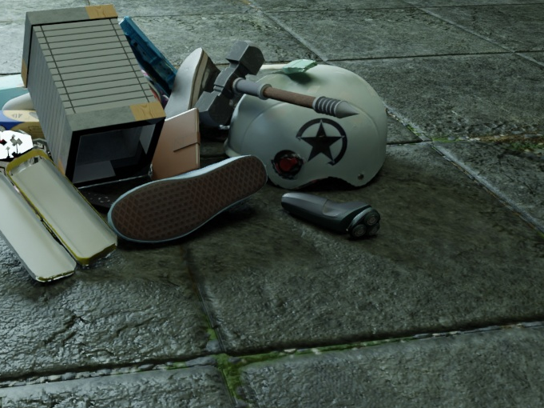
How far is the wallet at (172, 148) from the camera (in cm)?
114.4
